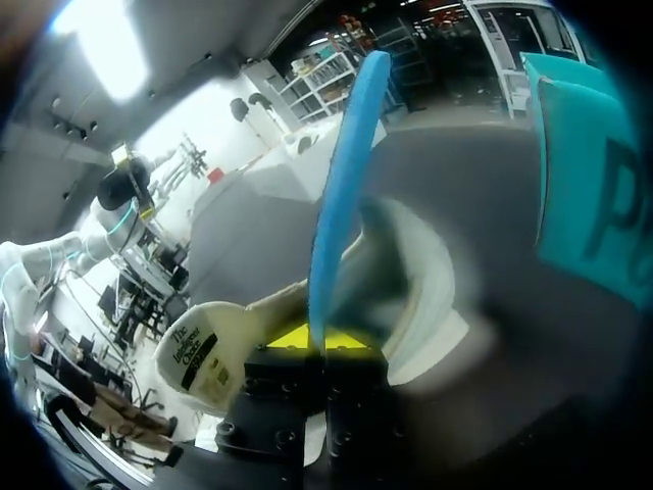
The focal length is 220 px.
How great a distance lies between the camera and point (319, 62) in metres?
2.81

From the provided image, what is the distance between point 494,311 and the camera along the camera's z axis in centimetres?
12.6

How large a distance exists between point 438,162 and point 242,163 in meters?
4.61

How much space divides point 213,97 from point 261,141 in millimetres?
1576

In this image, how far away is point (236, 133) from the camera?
12.783 ft

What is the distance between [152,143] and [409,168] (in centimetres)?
475.6

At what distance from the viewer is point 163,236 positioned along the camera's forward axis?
9.670 feet

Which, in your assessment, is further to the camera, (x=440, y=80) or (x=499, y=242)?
(x=440, y=80)

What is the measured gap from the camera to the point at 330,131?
406 millimetres

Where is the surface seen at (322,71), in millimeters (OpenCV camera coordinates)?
(52, -3023, 2813)

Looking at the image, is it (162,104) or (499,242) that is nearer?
(499,242)

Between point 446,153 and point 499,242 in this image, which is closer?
point 499,242

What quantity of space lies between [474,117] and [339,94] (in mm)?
2408

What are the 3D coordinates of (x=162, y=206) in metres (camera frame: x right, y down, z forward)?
(-2.596, -0.671, 2.829)

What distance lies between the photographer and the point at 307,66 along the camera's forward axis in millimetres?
2954

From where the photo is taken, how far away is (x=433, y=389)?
11.8 cm

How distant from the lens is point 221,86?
3381 mm

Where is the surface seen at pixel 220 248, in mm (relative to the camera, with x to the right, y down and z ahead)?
(-297, 4, 601)

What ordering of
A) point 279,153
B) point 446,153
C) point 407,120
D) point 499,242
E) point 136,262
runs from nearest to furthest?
point 499,242
point 446,153
point 279,153
point 136,262
point 407,120

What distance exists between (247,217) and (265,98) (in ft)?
15.63

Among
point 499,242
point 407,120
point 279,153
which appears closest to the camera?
point 499,242

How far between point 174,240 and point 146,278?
2.03m

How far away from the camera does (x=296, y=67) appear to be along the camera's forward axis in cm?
300.1
